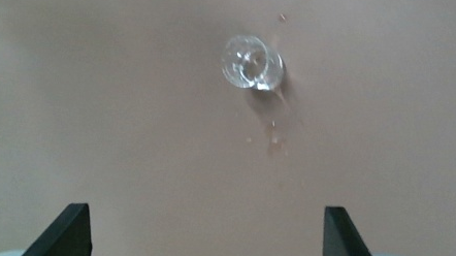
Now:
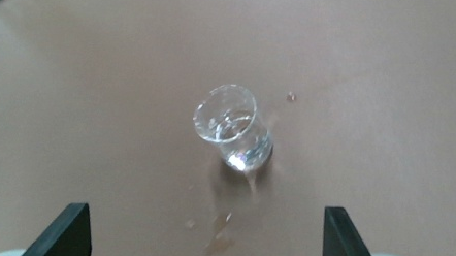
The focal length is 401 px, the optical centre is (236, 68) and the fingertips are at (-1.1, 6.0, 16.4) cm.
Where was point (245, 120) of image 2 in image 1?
[257, 51]
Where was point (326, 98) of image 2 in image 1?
[310, 8]
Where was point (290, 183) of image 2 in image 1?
[309, 86]
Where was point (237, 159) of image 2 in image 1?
[263, 84]
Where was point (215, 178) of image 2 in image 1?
[251, 100]
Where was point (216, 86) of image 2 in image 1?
[227, 39]
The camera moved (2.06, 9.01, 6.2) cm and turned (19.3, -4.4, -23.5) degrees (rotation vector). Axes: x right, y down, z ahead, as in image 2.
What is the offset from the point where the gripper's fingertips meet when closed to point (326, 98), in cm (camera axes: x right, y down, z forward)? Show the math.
Same point in image 1: (310, 8)
Lens distortion: small
Corrected for the turn = (310, 8) rotated by (-19.3, 4.4, 23.5) degrees = (334, 184)
Shift in y = 184 - 98 = 86 px
Pixels from centre = 184 - 68 = 116 px
Depth = (focal length * move down - pixels from centre * move ahead) / shift = (401 * 9.01 - 116 * 6.2) / 86 = (3613.01 - 719.2) / 86 = 2893.81 / 86 = 33.6 cm
Right of the camera = (x - centre x) * depth / focal length = (326 - 236) * 33.6 / 401 = 7.5 cm
Down from the camera = (y - centre y) * depth / focal length = (98 - 68) * 33.6 / 401 = 2.5 cm
Offset = (right, down, depth) - fingertips = (7.5, 2.5, 33.6) - (-1.1, 6.0, 16.4) = (8.6, -3.5, 17.2) cm
Would closing now pinch that exact spot? no
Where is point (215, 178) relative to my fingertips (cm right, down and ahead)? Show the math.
Same point in image 1: (251, 100)
Lens distortion: small
Corrected for the turn = (251, 100) rotated by (-19.3, 4.4, 23.5) degrees = (239, 252)
Shift in y = 252 - 178 = 74 px
Pixels from centre = 252 - 68 = 184 px
Depth = (focal length * move down - pixels from centre * move ahead) / shift = (401 * 9.01 - 184 * 6.2) / 74 = (3613.01 - 1140.8) / 74 = 2472.21 / 74 = 33.4 cm
Right of the camera = (x - centre x) * depth / focal length = (215 - 236) * 33.4 / 401 = -1.7 cm
Down from the camera = (y - centre y) * depth / focal length = (178 - 68) * 33.4 / 401 = 9.2 cm
Offset = (right, down, depth) - fingertips = (-1.7, 9.2, 33.4) - (-1.1, 6.0, 16.4) = (-0.6, 3.2, 17.0) cm
Would closing now pinch that exact spot? no
